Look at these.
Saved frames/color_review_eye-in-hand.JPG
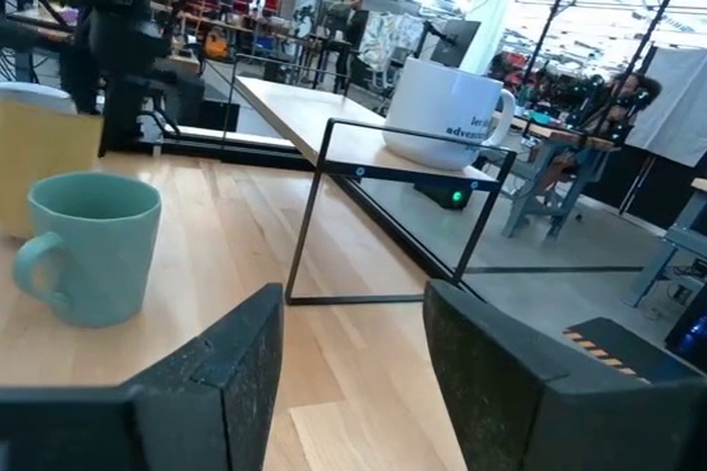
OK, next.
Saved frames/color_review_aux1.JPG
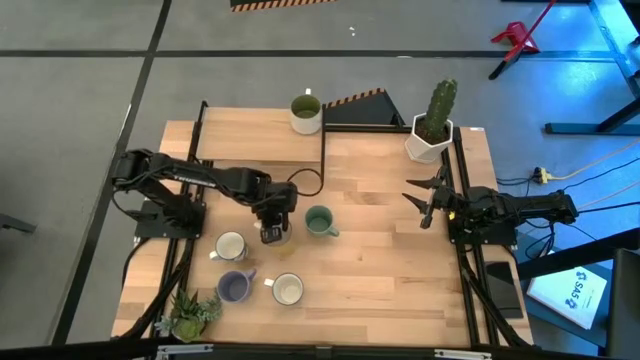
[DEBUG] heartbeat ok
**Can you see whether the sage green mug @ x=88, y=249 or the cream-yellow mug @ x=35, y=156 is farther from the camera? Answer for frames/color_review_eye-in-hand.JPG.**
the cream-yellow mug

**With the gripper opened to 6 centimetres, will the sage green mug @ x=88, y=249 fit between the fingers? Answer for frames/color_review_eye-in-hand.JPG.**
no

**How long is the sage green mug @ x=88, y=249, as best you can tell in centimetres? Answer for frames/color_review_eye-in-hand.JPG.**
11.4 centimetres

